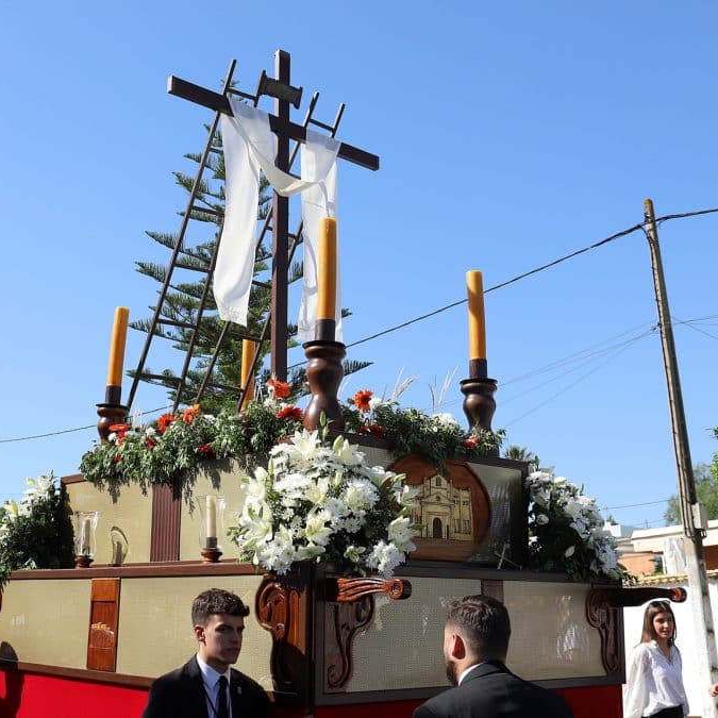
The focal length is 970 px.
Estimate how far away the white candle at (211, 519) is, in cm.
502.3
